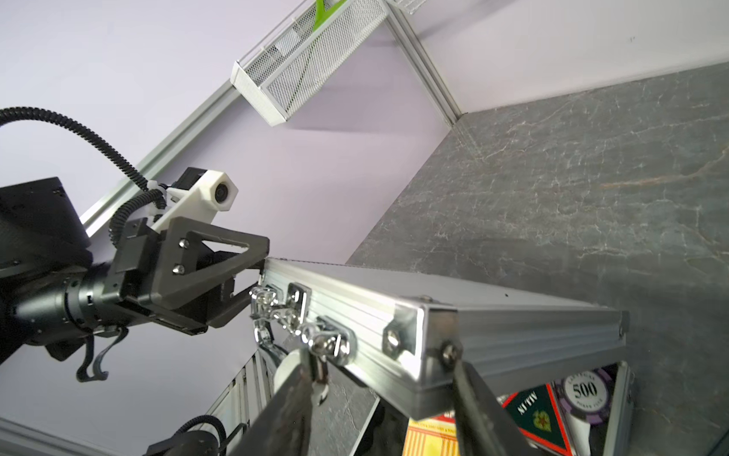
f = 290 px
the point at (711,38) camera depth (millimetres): 318
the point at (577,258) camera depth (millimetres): 294
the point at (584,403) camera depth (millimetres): 183
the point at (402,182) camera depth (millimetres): 744
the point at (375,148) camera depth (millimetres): 707
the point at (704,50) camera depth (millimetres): 327
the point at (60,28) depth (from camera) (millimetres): 470
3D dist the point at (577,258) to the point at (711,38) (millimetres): 311
